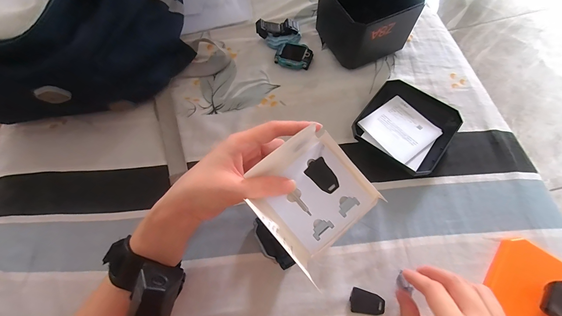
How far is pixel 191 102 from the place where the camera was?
0.38 meters

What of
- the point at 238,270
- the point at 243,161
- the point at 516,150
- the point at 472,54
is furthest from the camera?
the point at 472,54

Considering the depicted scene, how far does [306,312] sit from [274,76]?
30.8cm

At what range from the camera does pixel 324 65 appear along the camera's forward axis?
384mm

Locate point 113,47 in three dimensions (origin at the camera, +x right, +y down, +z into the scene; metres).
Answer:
(-0.186, -0.122, 0.284)

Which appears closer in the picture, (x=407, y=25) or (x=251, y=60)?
(x=407, y=25)

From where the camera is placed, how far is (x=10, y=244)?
313 millimetres

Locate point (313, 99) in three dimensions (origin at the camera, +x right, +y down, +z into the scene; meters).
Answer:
(0.046, -0.083, 0.366)

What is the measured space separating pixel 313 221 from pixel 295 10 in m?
0.36

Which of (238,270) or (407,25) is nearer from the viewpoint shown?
(238,270)

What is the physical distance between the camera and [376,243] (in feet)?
0.93

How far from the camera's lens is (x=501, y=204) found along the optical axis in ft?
0.97

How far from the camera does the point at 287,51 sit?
0.38 m

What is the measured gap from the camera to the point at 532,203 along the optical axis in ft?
0.97

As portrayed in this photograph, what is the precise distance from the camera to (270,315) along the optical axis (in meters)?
0.27

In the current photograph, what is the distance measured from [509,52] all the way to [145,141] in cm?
112.5

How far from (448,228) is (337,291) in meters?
0.14

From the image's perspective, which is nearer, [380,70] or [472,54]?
[380,70]

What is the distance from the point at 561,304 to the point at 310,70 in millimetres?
362

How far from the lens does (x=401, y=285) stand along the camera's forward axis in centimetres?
26.7

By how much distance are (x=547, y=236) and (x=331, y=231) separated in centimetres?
24.9

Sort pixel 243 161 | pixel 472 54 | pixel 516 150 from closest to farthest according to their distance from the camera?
pixel 243 161, pixel 516 150, pixel 472 54

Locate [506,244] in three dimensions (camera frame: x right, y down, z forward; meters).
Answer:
(0.240, 0.092, 0.272)
